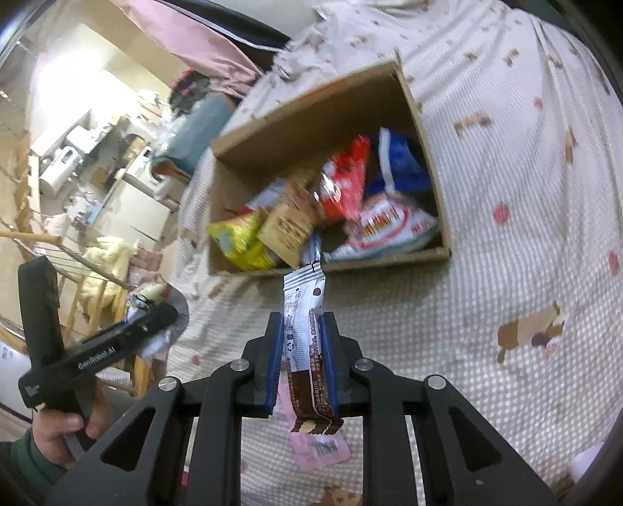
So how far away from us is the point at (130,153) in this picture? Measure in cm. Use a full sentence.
Along the camera's viewing axis, the point at (130,153) is 214.9 centimeters out.
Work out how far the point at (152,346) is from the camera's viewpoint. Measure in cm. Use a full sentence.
Relative to the camera, the point at (152,346) sits at a depth of 16.6 centimeters.
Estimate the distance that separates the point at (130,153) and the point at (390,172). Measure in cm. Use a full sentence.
The vector from the point at (130,153) to the point at (390,172) has a length of 313.8 centimeters.
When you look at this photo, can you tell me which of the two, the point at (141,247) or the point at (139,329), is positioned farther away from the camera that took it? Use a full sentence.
Between the point at (141,247) and the point at (139,329), the more distant from the lens is the point at (141,247).
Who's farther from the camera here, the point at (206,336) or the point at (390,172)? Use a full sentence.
Between the point at (206,336) and the point at (390,172), the more distant from the lens is the point at (206,336).
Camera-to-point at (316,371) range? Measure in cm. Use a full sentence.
Seen from the camera, the point at (316,371) lies at a depth of 9.5 centimeters.
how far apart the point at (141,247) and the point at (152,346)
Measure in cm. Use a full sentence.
From the point at (141,247) to the point at (152,346) it is 240.2 centimeters.
